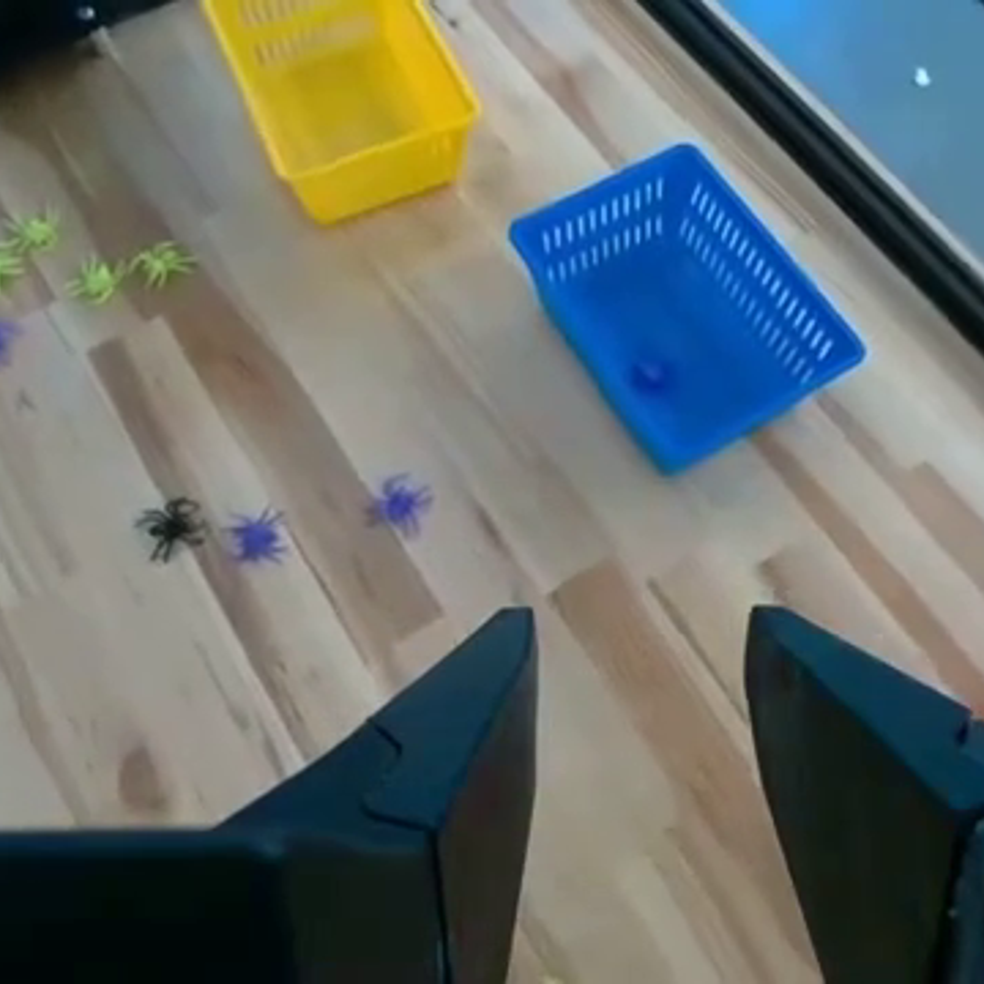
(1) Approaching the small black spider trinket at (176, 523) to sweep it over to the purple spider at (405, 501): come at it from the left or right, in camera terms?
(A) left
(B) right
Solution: (A)
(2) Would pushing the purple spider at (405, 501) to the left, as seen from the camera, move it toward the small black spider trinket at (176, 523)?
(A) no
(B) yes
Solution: (B)
